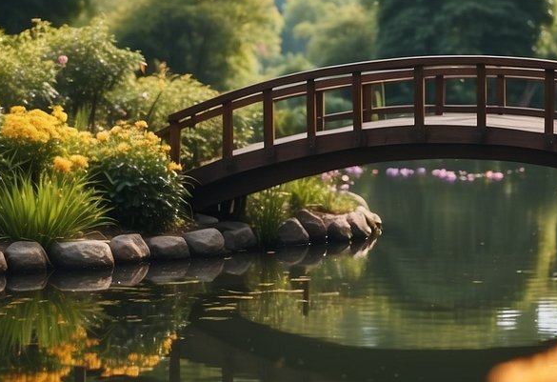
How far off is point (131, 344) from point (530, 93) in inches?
1174

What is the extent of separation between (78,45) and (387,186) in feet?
23.0

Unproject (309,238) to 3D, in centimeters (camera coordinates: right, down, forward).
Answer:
(36, 54, 1650)

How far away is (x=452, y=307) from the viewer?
39.6 feet

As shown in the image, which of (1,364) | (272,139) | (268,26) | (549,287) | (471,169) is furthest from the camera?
(268,26)

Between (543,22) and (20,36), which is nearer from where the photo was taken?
(20,36)

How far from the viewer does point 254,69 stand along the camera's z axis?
42.4 metres

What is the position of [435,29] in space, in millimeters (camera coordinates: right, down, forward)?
(4195, -4329, 38732)

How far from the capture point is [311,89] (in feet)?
49.5

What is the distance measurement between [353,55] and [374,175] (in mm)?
17478

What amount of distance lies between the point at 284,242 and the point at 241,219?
584 mm

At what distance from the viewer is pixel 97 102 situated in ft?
61.0

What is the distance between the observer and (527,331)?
35.3 ft

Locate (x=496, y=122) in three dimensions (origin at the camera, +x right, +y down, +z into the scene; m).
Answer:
(2.35, -0.74, 15.61)

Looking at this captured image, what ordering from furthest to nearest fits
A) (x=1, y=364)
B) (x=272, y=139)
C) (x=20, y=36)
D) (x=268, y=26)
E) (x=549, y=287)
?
(x=268, y=26)
(x=20, y=36)
(x=272, y=139)
(x=549, y=287)
(x=1, y=364)

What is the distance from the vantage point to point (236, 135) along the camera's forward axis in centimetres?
1909

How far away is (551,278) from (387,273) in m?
1.65

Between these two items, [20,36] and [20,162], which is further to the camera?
[20,36]

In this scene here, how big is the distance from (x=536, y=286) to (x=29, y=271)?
471cm

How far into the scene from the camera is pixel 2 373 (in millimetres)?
9442

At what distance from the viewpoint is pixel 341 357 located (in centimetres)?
1011

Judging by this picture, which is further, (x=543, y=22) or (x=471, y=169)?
(x=543, y=22)

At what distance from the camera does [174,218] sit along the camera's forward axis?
15.5 m
